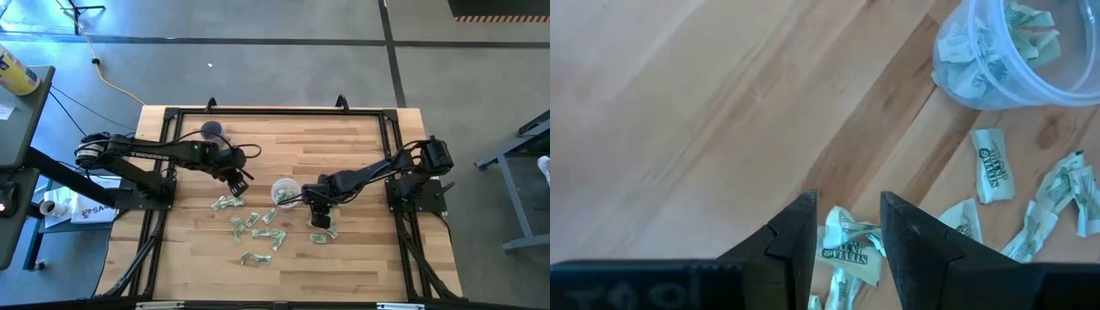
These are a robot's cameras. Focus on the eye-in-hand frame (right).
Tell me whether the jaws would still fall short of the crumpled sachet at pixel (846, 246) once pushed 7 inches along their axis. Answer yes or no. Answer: no
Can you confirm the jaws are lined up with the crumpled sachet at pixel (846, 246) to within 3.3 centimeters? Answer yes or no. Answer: no
